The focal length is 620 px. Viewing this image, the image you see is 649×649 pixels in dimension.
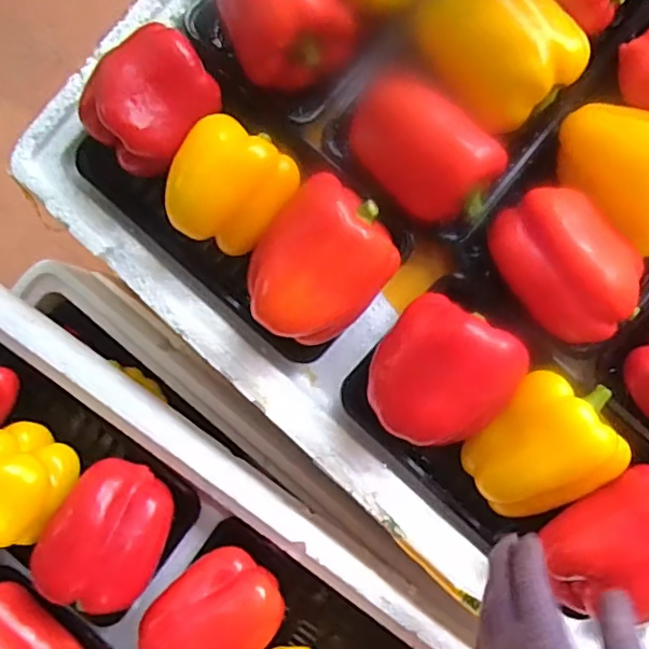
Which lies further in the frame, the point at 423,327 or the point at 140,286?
the point at 140,286

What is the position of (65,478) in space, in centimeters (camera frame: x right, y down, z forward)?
(-19.7, 11.7, 47.4)

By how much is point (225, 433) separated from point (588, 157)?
1.263ft

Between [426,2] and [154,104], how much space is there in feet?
0.691

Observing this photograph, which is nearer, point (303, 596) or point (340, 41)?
point (340, 41)

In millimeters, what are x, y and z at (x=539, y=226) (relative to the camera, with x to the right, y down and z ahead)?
(142, -64, 411)

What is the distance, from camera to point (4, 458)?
17.98 inches

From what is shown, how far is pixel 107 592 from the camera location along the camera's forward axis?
43.9 centimetres

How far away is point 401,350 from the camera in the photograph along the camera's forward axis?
41.0 centimetres

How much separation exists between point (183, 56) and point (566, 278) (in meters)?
0.297

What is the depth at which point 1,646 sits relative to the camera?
44.8 cm

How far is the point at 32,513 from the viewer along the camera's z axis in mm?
453

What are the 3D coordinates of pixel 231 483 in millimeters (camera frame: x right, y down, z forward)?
(-71, 120, 470)

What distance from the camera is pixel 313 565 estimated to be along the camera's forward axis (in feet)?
1.499

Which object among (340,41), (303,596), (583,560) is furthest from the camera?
(303,596)

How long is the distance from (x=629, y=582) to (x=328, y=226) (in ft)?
0.955

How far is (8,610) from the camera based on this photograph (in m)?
0.466

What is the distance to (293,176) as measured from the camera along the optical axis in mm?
436

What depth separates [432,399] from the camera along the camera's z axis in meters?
0.395

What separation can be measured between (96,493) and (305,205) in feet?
0.837

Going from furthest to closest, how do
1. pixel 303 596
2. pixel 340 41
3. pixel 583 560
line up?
pixel 303 596 → pixel 340 41 → pixel 583 560

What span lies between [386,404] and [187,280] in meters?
0.184

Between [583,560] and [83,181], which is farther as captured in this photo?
[83,181]
